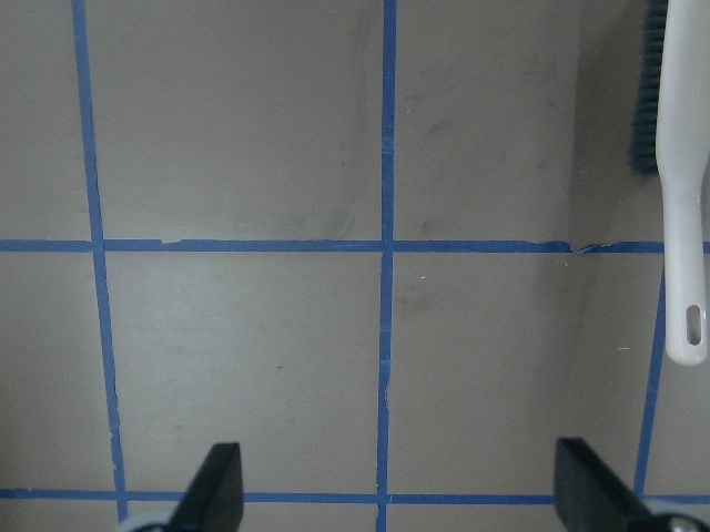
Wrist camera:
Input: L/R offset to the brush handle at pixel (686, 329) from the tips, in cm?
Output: Right: 21.6 cm.
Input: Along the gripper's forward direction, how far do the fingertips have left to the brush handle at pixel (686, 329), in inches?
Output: Around 7.7 in.
